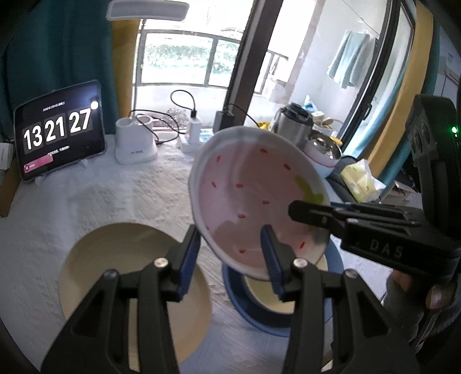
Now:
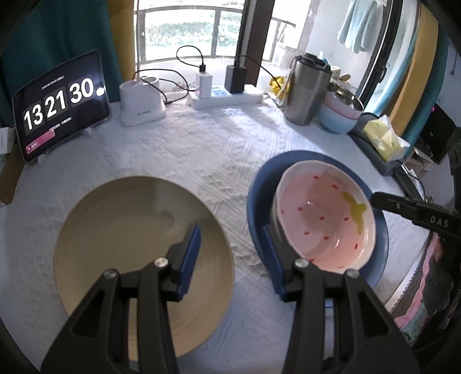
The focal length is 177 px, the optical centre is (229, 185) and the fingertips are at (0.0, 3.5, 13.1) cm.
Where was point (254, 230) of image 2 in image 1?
[226, 275]
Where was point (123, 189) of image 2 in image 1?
[120, 232]
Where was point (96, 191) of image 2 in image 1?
[96, 231]
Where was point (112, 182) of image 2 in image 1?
[110, 225]
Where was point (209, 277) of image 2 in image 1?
[192, 307]
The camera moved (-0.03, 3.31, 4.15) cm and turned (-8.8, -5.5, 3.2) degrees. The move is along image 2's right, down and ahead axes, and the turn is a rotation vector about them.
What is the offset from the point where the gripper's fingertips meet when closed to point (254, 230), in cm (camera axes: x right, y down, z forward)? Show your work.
Same point in image 1: (226, 275)
Lens distortion: too large to triangulate
Estimated depth ~ 12.6 cm
Right of the camera ~ 1.9 cm
Down from the camera ~ 3.3 cm
Offset = (right, down, depth) - fingertips = (1.9, 3.3, 12.6) - (0.0, 3.5, 13.1) = (1.9, -0.2, -0.5) cm
Would closing now pinch that exact spot? yes
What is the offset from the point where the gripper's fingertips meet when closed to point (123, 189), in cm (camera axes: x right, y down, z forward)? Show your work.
Same point in image 1: (120, 232)
Lens distortion: too large to triangulate
Estimated depth ~ 17.9 cm
Right of the camera ~ -12.2 cm
Down from the camera ~ 0.5 cm
Offset = (right, down, depth) - fingertips = (-12.2, 0.5, 17.9) - (0.0, 3.5, 13.1) = (-12.2, -3.0, 4.8) cm
Would closing now pinch that exact spot? no
